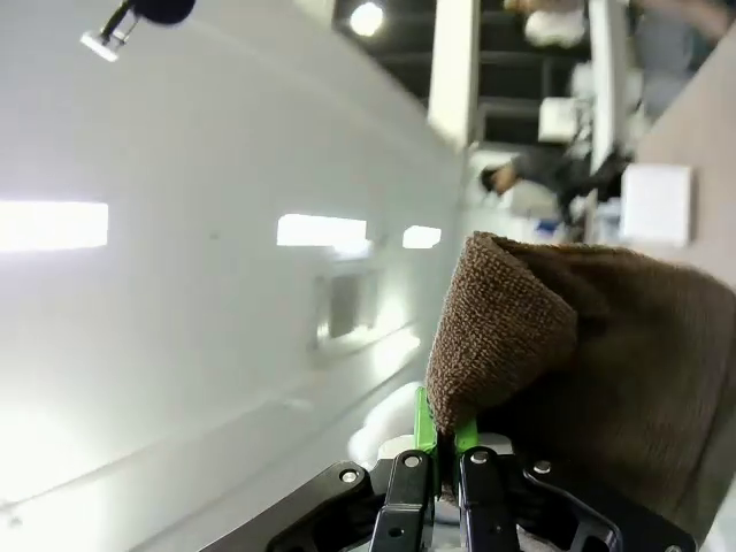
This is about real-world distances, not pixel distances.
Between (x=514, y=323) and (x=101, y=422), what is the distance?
191.6 centimetres

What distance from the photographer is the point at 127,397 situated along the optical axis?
5.371 feet

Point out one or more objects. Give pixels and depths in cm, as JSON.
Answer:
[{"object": "cloth", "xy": [598, 346], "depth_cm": 11.3}]

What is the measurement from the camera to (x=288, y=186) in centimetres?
249.2

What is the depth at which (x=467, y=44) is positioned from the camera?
4.88 metres

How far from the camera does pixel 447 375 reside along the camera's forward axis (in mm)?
113

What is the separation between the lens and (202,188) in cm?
190.4

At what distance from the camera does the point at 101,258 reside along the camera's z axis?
1.47 metres

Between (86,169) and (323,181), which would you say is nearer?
(86,169)

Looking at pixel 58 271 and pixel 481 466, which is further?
pixel 58 271

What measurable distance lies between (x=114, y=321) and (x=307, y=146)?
5.381 feet

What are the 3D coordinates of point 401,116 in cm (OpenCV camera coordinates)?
(38.6, -164.4, 377.9)

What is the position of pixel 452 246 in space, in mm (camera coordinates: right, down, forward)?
(1244, -574, 5630)

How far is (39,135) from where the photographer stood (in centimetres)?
112.1

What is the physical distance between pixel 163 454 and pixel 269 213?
1459 millimetres

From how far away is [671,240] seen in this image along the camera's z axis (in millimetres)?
455

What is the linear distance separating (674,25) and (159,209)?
3.35m

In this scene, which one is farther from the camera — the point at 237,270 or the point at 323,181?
the point at 323,181
